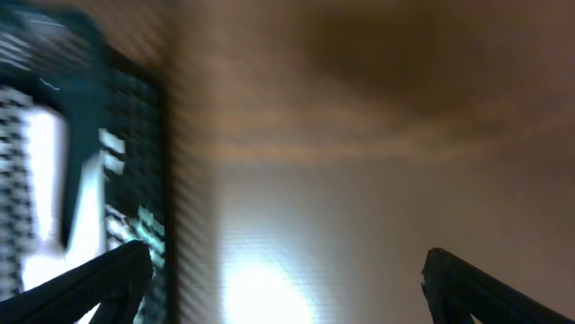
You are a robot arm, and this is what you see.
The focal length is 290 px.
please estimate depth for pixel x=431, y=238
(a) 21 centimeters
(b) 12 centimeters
a
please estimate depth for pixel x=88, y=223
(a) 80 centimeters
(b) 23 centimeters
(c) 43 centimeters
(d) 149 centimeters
b
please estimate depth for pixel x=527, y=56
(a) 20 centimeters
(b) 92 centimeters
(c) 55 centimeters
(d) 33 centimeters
a
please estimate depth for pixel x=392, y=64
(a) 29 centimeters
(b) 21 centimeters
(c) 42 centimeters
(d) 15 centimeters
b
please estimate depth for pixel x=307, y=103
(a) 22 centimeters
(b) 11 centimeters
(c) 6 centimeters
a
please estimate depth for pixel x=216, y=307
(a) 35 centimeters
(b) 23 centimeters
b
